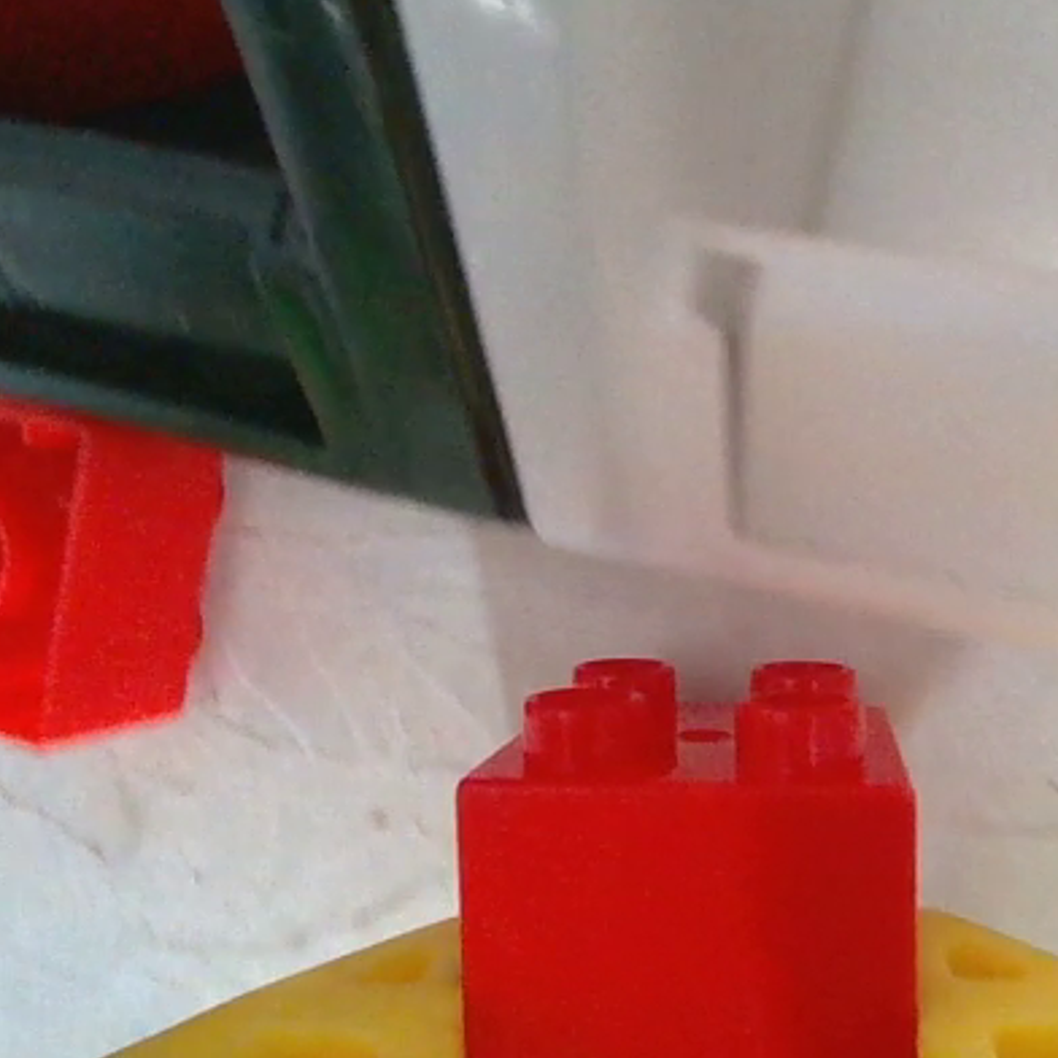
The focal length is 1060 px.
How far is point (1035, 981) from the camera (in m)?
0.075
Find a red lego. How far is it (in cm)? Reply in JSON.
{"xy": [689, 881], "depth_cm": 6.8}
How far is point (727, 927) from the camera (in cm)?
6.8
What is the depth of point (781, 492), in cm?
6.5
